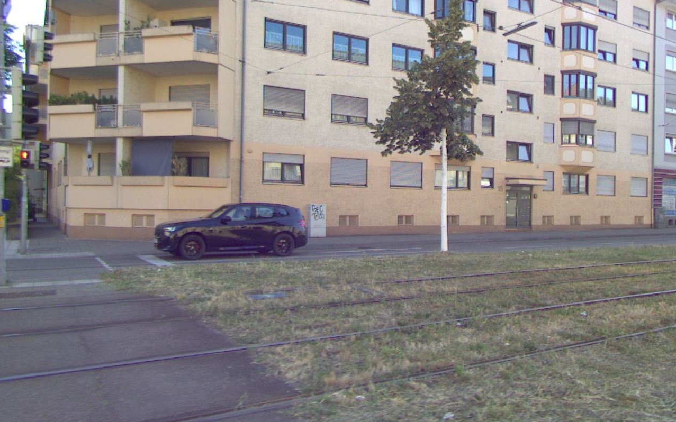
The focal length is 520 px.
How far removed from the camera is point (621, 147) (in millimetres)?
34158

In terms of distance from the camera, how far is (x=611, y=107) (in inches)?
1320

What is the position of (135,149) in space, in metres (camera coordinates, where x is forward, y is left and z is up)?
(21.00, 8.07, 2.37)

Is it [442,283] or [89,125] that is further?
[89,125]

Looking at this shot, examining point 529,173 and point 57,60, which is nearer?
point 57,60

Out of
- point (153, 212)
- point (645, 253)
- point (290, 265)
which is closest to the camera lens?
point (290, 265)

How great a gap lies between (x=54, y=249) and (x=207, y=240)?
5045 mm

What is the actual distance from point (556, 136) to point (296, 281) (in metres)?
26.5

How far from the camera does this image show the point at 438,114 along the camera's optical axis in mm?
13632

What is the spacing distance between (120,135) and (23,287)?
1388 cm

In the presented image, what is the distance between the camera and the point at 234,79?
21527 millimetres

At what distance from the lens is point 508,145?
1239 inches

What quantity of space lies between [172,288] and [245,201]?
14.0 m

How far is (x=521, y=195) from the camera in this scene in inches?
1172

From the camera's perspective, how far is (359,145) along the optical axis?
80.0 ft

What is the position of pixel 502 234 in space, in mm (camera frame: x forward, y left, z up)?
(25300, -8049, -1091)

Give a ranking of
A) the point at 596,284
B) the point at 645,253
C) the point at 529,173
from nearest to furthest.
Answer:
the point at 596,284
the point at 645,253
the point at 529,173

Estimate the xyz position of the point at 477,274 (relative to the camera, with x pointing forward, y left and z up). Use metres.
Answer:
(10.23, -2.75, -1.20)

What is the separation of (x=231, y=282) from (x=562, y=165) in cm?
2752

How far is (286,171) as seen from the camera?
2322cm

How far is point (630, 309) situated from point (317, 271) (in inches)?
209

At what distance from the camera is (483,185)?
28.3 metres

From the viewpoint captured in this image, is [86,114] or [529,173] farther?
[529,173]
